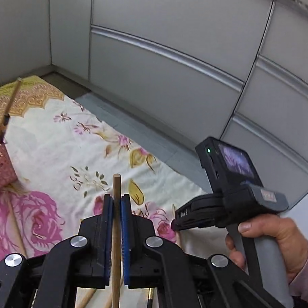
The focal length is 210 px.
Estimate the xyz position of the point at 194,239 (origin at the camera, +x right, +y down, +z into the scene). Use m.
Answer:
(0.072, 0.142, 0.327)

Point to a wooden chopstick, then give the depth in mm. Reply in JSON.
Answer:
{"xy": [116, 186], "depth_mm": 130}

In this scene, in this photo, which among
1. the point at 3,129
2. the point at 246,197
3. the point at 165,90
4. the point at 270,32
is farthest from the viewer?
the point at 165,90

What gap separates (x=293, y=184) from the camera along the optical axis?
669 millimetres

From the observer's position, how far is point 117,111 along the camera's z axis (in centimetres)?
105.6

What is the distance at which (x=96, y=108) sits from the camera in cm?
104.1

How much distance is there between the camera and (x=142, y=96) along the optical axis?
2.956ft

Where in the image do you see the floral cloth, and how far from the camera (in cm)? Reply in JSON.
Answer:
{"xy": [57, 145], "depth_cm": 40.7}

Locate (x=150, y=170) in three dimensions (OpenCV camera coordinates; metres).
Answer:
(-0.006, 0.032, 0.411)

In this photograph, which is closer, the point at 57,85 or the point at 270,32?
the point at 270,32

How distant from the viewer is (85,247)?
2.93 inches

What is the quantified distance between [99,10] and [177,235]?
91.7 centimetres

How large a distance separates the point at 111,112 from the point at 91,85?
0.222 meters

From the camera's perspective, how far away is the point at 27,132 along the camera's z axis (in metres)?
0.411

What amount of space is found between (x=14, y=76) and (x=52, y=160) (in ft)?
3.228

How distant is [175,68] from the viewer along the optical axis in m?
0.735

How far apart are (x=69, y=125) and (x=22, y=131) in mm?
116

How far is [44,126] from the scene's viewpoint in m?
0.438

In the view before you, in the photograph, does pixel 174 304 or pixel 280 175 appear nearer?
pixel 174 304
